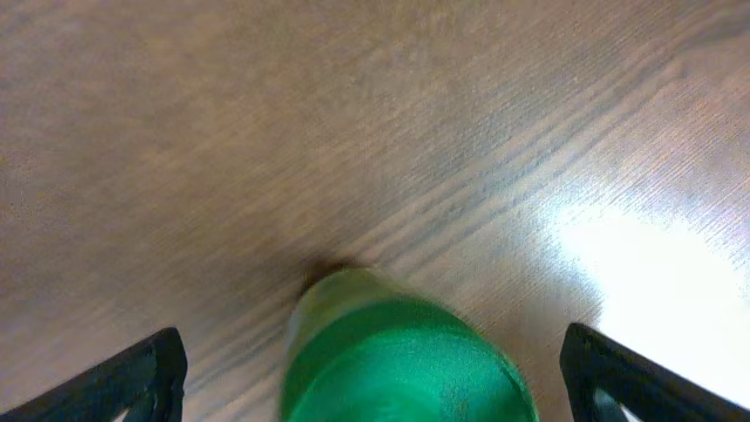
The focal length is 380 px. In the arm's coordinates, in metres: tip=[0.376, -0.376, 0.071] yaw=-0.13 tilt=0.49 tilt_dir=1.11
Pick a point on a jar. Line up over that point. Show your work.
Jar: pixel (399, 363)
Where the gripper would land: (372, 346)
Offset right in the image ≈ 0.005 m
Offset up in the image ≈ -0.001 m
Image right, in the arm's axes = (cos(yaw), sin(yaw)) = (cos(-0.13), sin(-0.13)) = (0.992, -0.130)
Image up, in the arm's axes = (-sin(yaw), cos(yaw)) = (0.130, 0.992)
Move = offset right × image right + offset up × image up = 0.005 × (0.992, -0.130) + (-0.001) × (0.130, 0.992) = (0.005, -0.002) m
Goal = tip + move = (0.376, -0.376) + (0.005, -0.002) = (0.381, -0.378) m
Length of the move = √(0.005² + (-0.002)²) = 0.005 m
Lined up to begin with (within 0.02 m)? 0.005 < 0.02, so yes
